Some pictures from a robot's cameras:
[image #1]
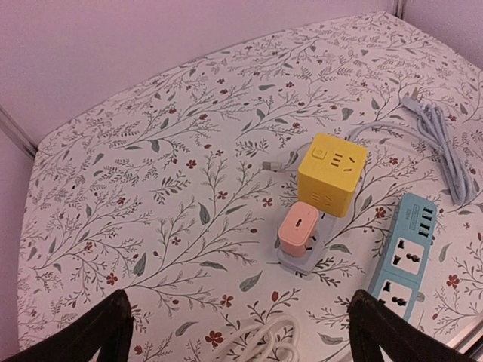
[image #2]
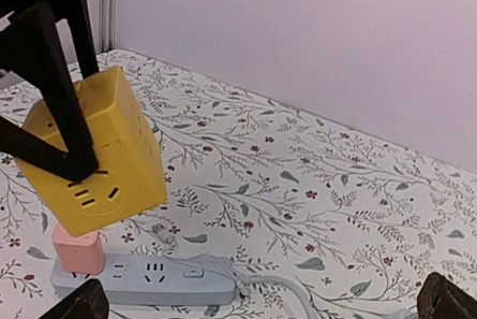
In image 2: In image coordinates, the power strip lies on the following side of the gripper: left.
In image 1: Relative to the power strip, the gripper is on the left.
